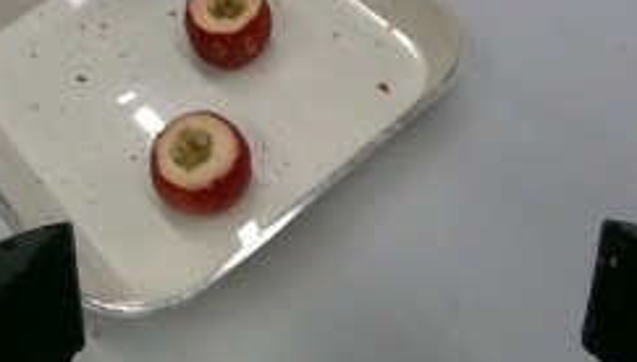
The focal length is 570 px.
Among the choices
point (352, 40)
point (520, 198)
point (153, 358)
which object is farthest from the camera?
point (352, 40)

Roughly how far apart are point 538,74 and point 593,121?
0.96 inches

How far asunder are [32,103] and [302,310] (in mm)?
121

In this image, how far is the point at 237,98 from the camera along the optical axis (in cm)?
19.6

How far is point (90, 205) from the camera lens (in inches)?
6.97

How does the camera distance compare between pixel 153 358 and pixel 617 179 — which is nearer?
pixel 153 358

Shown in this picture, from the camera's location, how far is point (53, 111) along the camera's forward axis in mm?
194

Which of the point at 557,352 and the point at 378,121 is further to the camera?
the point at 378,121

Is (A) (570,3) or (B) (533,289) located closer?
(B) (533,289)

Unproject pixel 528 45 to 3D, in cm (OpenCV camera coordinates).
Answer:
(7.4, -4.8, 21.0)

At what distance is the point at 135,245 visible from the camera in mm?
171

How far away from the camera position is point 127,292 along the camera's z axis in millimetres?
163

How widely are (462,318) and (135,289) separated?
9.5 centimetres

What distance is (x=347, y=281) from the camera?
0.17 meters

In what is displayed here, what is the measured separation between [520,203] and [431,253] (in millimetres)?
33

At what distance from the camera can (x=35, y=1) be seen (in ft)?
0.71

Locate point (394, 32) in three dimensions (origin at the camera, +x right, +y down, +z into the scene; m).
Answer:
(0.027, -0.053, 0.209)

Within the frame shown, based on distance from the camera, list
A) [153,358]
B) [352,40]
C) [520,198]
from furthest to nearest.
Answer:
[352,40] > [520,198] > [153,358]

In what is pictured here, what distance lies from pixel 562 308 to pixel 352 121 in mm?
85

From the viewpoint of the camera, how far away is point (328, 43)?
0.21 m

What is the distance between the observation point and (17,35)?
21.1 centimetres

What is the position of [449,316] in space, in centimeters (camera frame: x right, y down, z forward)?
(3.7, 3.9, 16.3)

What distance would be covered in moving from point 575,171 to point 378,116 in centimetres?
6.4
